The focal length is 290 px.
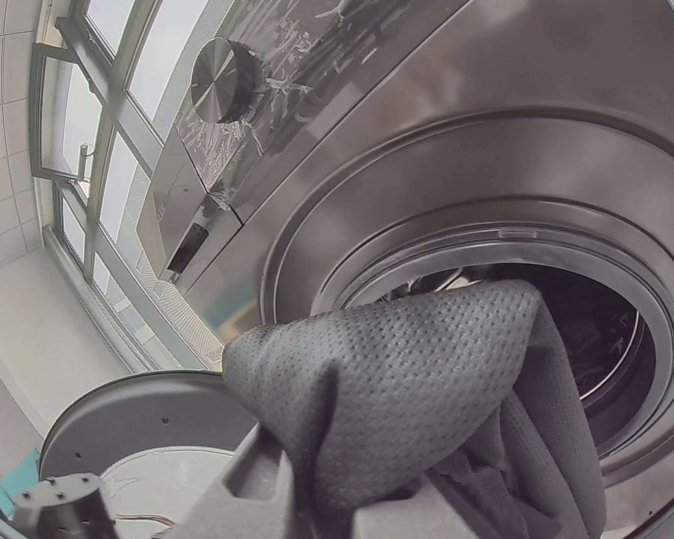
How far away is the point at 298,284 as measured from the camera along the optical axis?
0.255 metres

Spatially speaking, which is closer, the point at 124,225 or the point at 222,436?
the point at 222,436

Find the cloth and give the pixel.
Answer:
(401, 380)

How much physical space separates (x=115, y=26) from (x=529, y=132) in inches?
81.17

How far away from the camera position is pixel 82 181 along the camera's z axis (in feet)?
5.806

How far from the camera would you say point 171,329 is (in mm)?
2292

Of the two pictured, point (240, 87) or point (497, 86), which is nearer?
point (497, 86)

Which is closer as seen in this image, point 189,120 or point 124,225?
point 189,120

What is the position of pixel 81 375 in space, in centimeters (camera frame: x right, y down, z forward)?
(-292.5, 132.8, 251.3)

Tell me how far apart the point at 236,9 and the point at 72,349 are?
4049mm

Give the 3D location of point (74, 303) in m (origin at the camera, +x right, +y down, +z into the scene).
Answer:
(-3.256, 0.518, 2.764)

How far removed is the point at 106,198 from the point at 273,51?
2.559 metres

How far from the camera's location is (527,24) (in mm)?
90

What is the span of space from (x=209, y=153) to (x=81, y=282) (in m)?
4.072

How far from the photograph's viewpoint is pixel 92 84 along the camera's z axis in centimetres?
110.8

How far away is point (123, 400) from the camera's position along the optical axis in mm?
250

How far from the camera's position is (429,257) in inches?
7.16

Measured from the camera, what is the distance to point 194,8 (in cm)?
84.8
